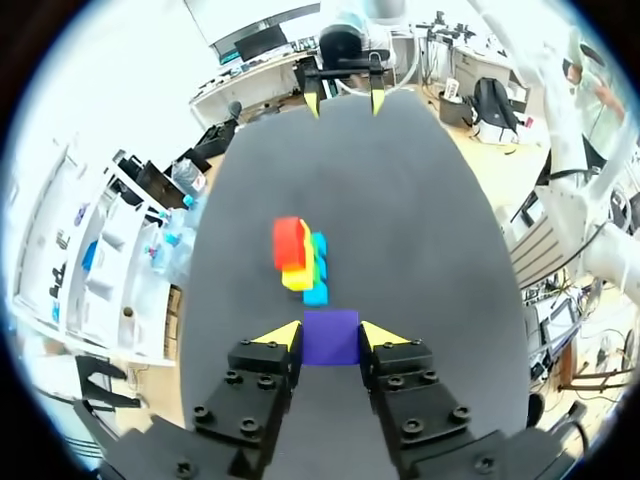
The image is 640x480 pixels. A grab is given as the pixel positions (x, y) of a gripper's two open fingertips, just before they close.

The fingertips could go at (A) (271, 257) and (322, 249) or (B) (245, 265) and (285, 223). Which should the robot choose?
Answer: A

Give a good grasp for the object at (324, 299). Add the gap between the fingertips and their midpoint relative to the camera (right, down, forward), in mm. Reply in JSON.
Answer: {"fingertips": [[274, 268], [316, 222]], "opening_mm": 85, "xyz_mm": [-46, 1, 280]}

